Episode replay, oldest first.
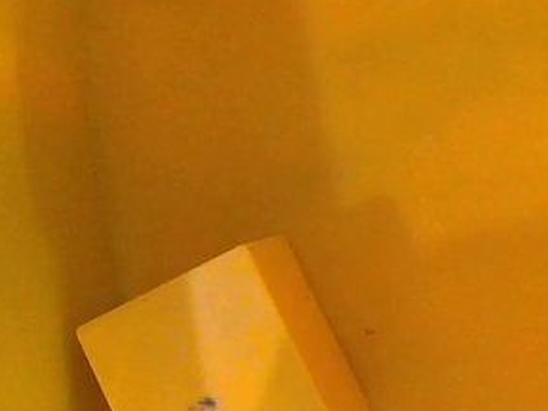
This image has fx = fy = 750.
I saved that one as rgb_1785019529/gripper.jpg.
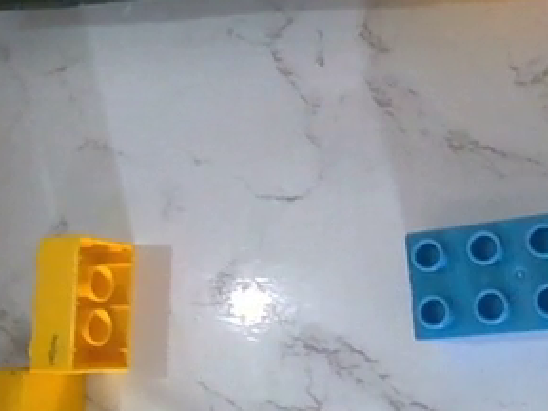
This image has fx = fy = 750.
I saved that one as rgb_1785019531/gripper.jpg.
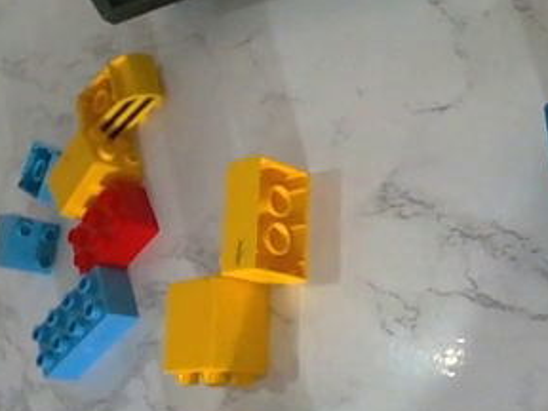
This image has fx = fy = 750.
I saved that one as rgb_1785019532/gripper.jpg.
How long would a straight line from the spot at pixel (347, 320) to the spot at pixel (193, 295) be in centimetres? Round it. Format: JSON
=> {"estimate_cm": 7}
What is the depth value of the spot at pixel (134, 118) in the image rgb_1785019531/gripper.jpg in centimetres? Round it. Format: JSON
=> {"estimate_cm": 30}
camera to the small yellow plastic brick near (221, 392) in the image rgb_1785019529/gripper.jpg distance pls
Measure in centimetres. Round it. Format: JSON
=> {"estimate_cm": 12}
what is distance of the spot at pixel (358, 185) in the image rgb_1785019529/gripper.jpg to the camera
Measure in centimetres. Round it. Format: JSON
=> {"estimate_cm": 14}
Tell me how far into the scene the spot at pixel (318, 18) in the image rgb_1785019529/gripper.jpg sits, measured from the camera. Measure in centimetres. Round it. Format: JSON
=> {"estimate_cm": 14}
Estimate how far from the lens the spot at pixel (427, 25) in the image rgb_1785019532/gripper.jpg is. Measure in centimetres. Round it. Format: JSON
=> {"estimate_cm": 30}
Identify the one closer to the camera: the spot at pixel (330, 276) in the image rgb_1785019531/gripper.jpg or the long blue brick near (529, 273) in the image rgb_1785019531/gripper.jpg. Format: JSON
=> {"estimate": "long blue brick near (529, 273) in the image rgb_1785019531/gripper.jpg"}
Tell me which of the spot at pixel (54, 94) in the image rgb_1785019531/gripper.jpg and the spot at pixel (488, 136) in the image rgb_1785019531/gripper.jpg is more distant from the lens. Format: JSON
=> {"estimate": "spot at pixel (54, 94) in the image rgb_1785019531/gripper.jpg"}
